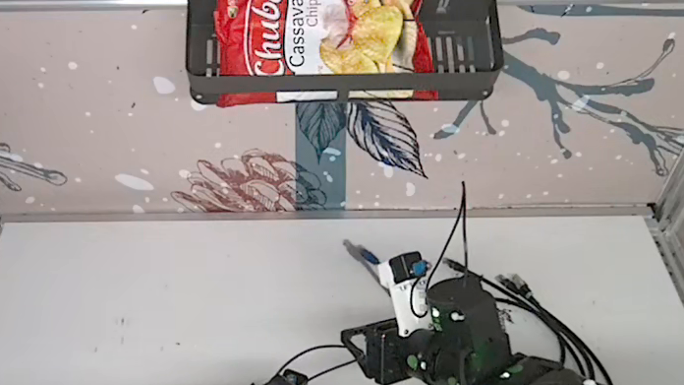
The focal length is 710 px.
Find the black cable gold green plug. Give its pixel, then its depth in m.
(506, 282), 1.142 m
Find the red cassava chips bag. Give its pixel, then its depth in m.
(273, 15), 0.907 m
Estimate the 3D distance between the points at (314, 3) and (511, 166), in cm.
51.2
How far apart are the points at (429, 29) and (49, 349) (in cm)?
71.1
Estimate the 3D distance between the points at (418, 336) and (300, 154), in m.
0.507
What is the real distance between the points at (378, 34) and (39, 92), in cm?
54.1
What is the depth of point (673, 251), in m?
1.257
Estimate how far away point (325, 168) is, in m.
1.240
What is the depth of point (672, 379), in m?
1.030
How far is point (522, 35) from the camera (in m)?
1.053
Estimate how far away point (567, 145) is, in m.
1.209
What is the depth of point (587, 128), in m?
1.177
